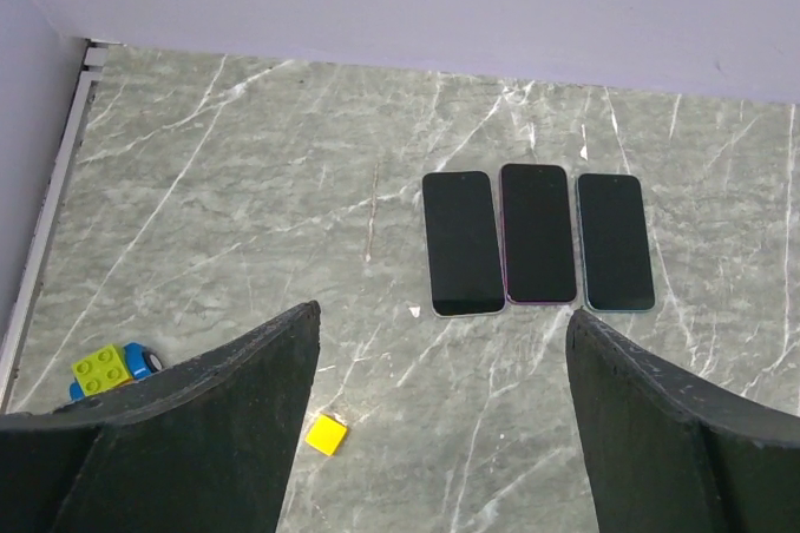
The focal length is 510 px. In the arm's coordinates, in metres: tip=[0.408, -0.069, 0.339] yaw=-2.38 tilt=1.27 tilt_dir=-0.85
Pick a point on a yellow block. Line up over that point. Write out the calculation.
Yellow block: at (102, 372)
Where the gripper would land: (401, 412)
Error right in the image ≈ -0.232 m
Error up in the image ≈ 0.020 m
Image right, in the arm's axes = (cos(yaw), sin(yaw)) = (cos(-2.38), sin(-2.38)) = (-0.724, -0.690)
Image up, in the arm's axes = (-sin(yaw), cos(yaw)) = (0.690, -0.724)
Move = error right × image right + error up × image up = -0.232 × (-0.724, -0.690) + 0.020 × (0.690, -0.724) = (0.182, 0.146) m
New position = tip + move = (0.408, -0.069) + (0.182, 0.146) = (0.590, 0.077) m
Distance to move = √(0.182² + 0.146²) = 0.233 m
Lined up already (within 0.02 m)? 0.233 ≥ 0.02, so no
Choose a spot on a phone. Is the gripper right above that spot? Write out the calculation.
Phone: at (459, 217)
Where the gripper would land: (401, 412)
Error right in the image ≈ 0.046 m
Error up in the image ≈ 0.184 m
Image right, in the arm's axes = (cos(yaw), sin(yaw)) = (cos(-2.38), sin(-2.38)) = (-0.724, -0.690)
Image up, in the arm's axes = (-sin(yaw), cos(yaw)) = (0.690, -0.724)
Move = error right × image right + error up × image up = 0.046 × (-0.724, -0.690) + 0.184 × (0.690, -0.724) = (0.094, -0.165) m
New position = tip + move = (0.408, -0.069) + (0.094, -0.165) = (0.502, -0.234) m
Distance to move = √(0.094² + (-0.165)²) = 0.190 m
Lined up (within 0.02 m)? 0.190 ≥ 0.02, so no
